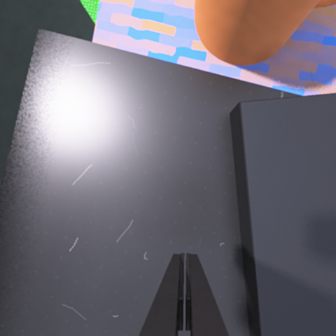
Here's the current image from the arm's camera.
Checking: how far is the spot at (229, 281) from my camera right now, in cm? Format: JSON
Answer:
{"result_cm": 19.8}
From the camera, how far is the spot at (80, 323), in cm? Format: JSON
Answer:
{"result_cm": 20.8}
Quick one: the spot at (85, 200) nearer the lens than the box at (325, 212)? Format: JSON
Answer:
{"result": false}
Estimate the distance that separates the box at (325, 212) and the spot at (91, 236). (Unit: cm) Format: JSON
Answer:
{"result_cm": 18.4}
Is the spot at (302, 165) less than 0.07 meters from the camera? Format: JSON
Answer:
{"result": false}
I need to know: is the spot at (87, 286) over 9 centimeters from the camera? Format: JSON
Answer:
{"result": true}
